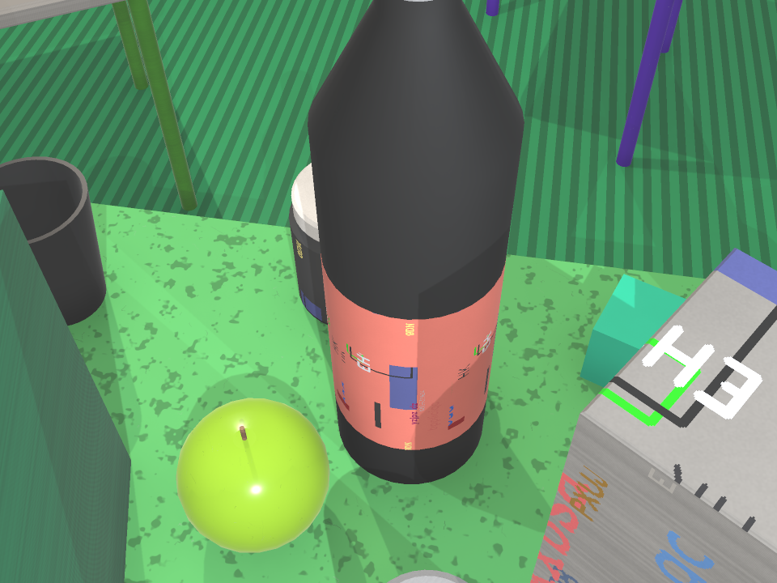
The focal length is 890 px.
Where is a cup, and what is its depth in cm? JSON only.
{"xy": [67, 246], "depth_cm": 53.3}
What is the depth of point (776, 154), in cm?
168.2
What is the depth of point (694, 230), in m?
1.559
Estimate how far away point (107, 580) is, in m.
0.445
